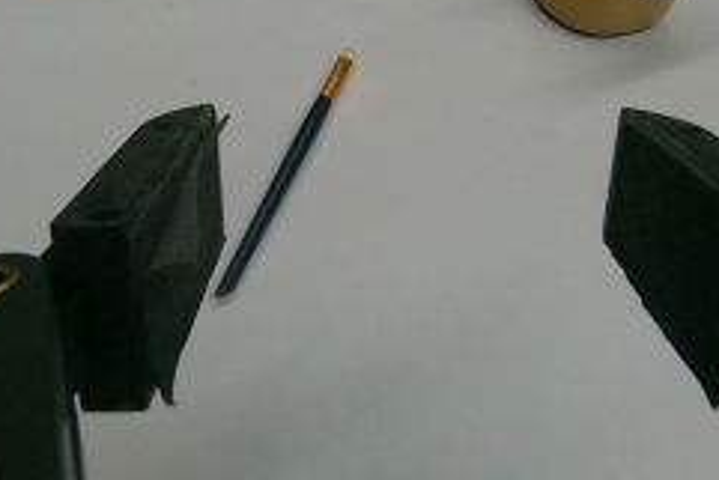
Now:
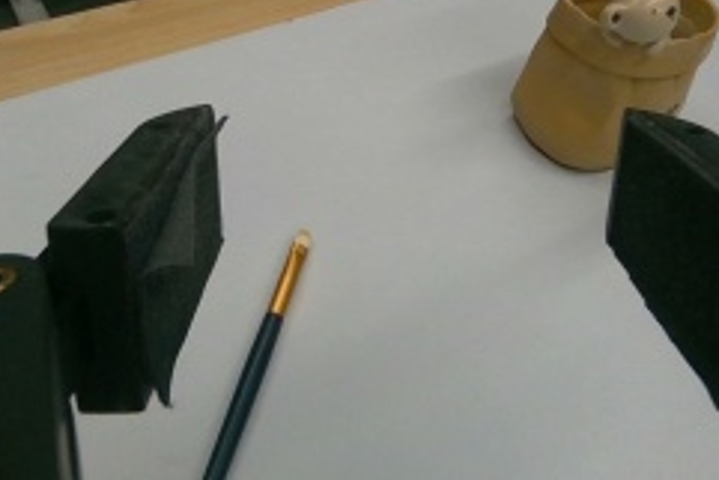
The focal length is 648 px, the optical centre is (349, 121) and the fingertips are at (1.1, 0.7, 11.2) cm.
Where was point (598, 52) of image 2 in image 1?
out of view
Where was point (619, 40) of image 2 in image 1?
out of view
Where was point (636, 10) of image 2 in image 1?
out of view
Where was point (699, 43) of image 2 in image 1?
out of view
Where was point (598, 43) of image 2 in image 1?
out of view
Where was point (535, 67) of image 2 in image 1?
out of view
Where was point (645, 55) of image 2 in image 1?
out of view
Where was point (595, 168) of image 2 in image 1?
[606, 33]
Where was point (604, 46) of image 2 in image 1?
out of view
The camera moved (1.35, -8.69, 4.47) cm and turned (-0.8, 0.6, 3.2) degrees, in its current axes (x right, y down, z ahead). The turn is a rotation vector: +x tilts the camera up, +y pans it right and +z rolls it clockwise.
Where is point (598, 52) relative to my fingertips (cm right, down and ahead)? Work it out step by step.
Match in image 1: out of view, so can't triangulate
Depth by eye ≈ 28.7 cm
Right of the camera = (x − centre x) × depth ÷ focal length = (598 − 349) × 28.7 ÷ 648 = 11.0 cm
Down from the camera = (y − centre y) × depth ÷ focal length = (52 − 121) × 28.7 ÷ 648 = -3.1 cm
Offset = (right, down, depth) − fingertips = (11.0, -3.1, 28.7) − (1.1, 0.7, 11.2) = (9.9, -3.8, 17.5) cm
Between the fingers? no
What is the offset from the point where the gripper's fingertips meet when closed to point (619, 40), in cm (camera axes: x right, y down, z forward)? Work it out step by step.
Match in image 1: out of view, so can't triangulate
Depth by eye ≈ 27.7 cm
Right of the camera = (x − centre x) × depth ÷ focal length = (619 − 349) × 27.7 ÷ 648 = 11.5 cm
Down from the camera = (y − centre y) × depth ÷ focal length = (40 − 121) × 27.7 ÷ 648 = -3.5 cm
Offset = (right, down, depth) − fingertips = (11.5, -3.5, 27.7) − (1.1, 0.7, 11.2) = (10.4, -4.2, 16.5) cm
Between the fingers? no
